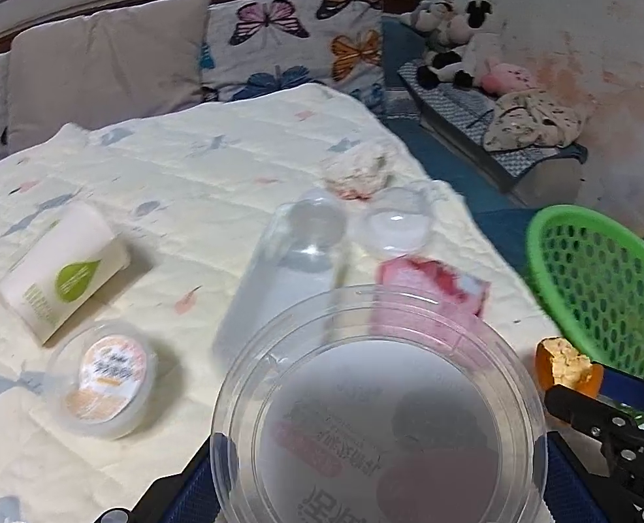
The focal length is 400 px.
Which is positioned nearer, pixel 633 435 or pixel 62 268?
pixel 633 435

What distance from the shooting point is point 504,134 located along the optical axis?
954mm

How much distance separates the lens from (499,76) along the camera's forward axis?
106.3 cm

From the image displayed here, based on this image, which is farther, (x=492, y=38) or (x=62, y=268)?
(x=492, y=38)

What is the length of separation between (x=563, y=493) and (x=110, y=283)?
11.70 inches

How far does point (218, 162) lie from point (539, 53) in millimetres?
1157

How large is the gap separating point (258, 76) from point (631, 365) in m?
1.08

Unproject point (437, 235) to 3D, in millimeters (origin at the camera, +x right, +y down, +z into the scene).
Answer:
(98, -24, 335)

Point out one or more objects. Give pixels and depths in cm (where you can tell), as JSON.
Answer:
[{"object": "clear round plastic tub", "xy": [377, 451]}, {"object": "small lidded cup", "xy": [105, 379], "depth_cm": 19.1}, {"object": "green basket", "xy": [618, 294], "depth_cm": 42.9}]

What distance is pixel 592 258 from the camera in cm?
43.3

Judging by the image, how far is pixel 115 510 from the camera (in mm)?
69

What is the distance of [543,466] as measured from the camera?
85 mm

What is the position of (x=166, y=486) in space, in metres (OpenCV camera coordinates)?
(-0.039, 0.051, 0.080)

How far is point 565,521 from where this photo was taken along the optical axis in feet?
0.23

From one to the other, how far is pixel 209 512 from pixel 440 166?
3.741 feet

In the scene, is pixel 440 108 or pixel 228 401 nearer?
pixel 228 401

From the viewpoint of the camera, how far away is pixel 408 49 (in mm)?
1277

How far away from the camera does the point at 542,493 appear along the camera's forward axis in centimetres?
8.1
